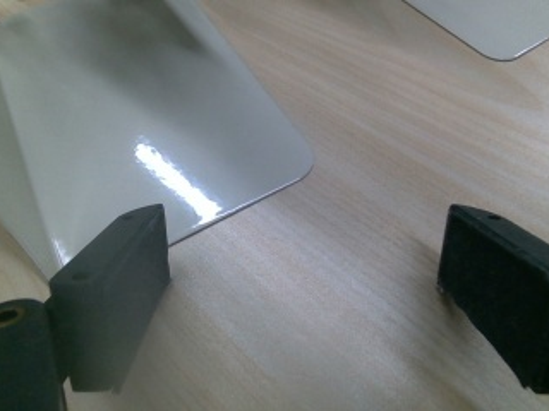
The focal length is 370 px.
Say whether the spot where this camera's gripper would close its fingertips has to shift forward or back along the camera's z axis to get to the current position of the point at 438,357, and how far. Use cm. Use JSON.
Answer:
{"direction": "back", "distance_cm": 1.9}

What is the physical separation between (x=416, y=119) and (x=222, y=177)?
71 millimetres

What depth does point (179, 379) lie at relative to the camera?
0.299 ft

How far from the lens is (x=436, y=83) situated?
141 mm

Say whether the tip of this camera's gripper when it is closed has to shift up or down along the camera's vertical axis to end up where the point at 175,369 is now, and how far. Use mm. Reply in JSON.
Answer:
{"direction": "down", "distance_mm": 34}

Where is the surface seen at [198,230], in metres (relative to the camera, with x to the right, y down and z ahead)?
(-0.023, 0.007, 0.111)

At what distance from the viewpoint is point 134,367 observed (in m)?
0.09

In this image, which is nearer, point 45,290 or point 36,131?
point 45,290

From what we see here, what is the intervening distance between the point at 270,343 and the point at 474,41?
0.14 meters

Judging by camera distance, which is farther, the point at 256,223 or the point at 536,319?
the point at 256,223

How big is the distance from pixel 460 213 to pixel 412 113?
62mm

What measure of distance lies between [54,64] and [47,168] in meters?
0.05

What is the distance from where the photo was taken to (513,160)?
0.12m

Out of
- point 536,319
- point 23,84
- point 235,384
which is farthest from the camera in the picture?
point 23,84

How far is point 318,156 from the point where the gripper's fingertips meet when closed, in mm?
26

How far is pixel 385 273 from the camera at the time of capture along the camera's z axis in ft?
0.34

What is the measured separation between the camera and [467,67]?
0.14 meters

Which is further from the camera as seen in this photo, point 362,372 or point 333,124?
point 333,124

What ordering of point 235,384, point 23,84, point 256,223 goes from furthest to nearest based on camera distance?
1. point 23,84
2. point 256,223
3. point 235,384

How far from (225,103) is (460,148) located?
0.272 ft

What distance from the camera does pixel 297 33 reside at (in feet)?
0.51

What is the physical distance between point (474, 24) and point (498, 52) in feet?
0.06

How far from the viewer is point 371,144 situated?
0.13m

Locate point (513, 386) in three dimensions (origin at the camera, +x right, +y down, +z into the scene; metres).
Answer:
(0.058, 0.044, 0.091)

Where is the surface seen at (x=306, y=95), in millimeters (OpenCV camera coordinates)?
(12, -41, 138)

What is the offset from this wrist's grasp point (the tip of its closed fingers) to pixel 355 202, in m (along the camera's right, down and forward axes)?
(0.018, -0.007, 0.003)

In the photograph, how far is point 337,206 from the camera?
0.12 metres
